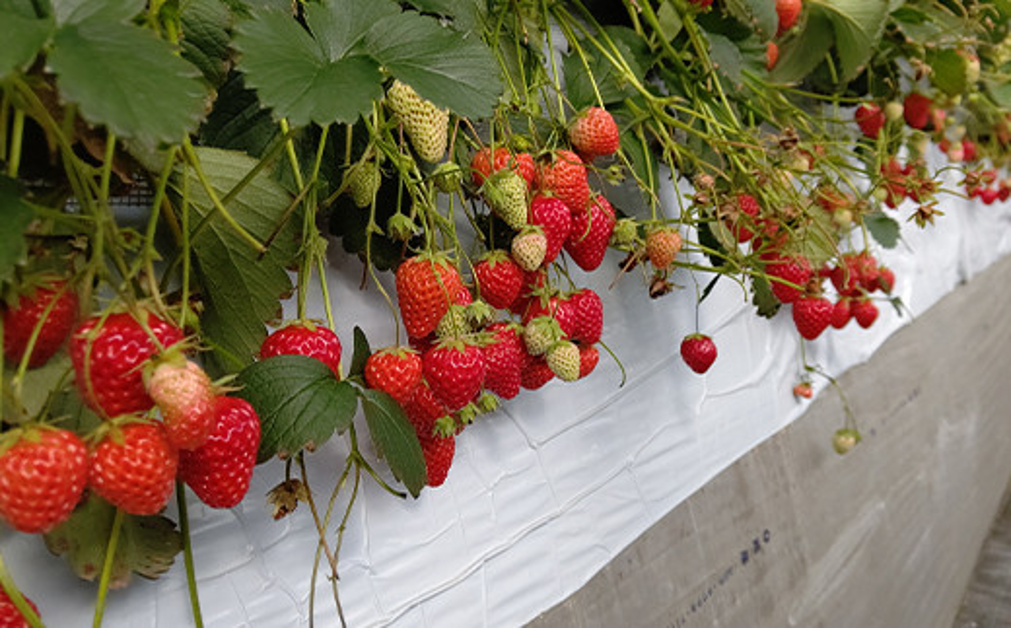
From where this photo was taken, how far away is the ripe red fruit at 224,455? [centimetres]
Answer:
50.2 cm.
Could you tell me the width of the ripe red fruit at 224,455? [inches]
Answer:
1.0 in.
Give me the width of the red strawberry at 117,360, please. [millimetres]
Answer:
36 mm.
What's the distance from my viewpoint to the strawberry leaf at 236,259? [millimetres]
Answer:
583 mm.
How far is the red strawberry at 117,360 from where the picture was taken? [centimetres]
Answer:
46.6 cm.
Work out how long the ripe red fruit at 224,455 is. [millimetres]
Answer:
39 mm.
